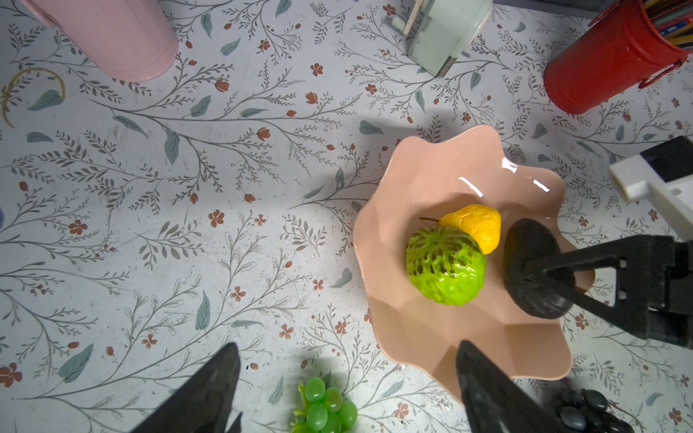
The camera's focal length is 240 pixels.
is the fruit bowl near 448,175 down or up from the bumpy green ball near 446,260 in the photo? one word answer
up

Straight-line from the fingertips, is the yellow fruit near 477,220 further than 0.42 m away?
no

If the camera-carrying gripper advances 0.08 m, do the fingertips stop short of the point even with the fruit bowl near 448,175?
yes

